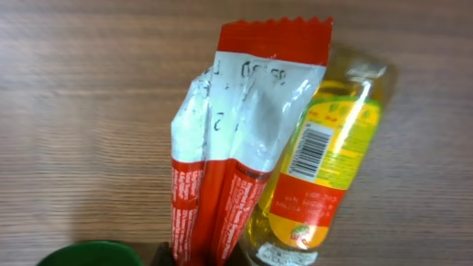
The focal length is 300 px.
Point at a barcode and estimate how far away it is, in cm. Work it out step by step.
Pixel: (315, 138)
Opposite edges: (301, 177), (320, 126)
Size in the image = √((320 − 301)² + (177 − 126)²) = 54 px
Physical size ≈ 3.0 cm
Distance = focal length × physical size / size in the image = 300 × 3.0 / 54 = 16.7 cm
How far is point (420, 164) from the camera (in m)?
0.22
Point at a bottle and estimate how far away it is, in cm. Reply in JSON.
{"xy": [290, 222], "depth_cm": 17.5}
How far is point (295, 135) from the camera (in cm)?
16.4
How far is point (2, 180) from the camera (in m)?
0.20
